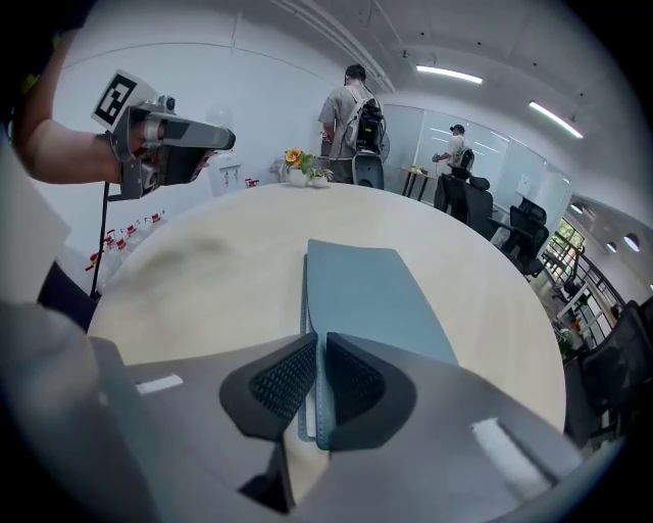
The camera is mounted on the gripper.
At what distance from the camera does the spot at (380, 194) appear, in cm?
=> Around 59 centimeters.
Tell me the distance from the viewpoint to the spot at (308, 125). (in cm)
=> I'd say 195 centimeters.
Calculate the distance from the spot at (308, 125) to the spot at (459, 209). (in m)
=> ~2.45 meters
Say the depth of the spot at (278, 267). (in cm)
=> Roughly 21 centimeters.
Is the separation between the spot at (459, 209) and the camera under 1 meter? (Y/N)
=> N
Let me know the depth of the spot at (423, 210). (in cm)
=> Its depth is about 50 centimeters.
